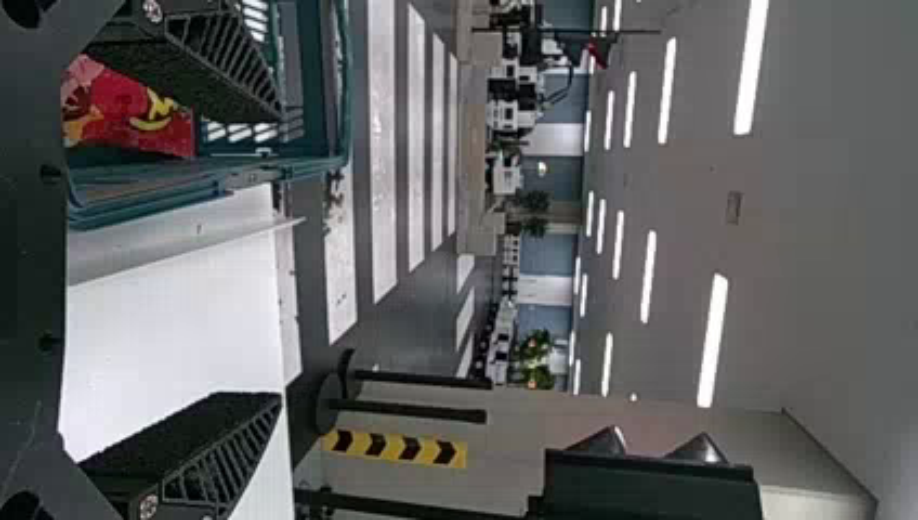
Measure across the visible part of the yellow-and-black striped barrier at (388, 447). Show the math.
Real span ~ 78.7 cm
Edges: (323, 440), (467, 456)
Apparent span = sqrt((467 - 323)**2 + (456 - 440)**2) = 145 px
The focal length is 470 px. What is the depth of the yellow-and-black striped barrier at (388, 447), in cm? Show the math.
Depth = focal length * real span / apparent span = 470 * 78.7 / 145 = 255.1 cm
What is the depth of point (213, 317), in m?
0.501
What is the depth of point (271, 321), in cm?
61.7
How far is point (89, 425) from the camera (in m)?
0.362
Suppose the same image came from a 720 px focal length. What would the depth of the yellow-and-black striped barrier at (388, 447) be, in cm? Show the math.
Depth = focal length * real span / apparent span = 720 * 78.7 / 145 = 390.8 cm
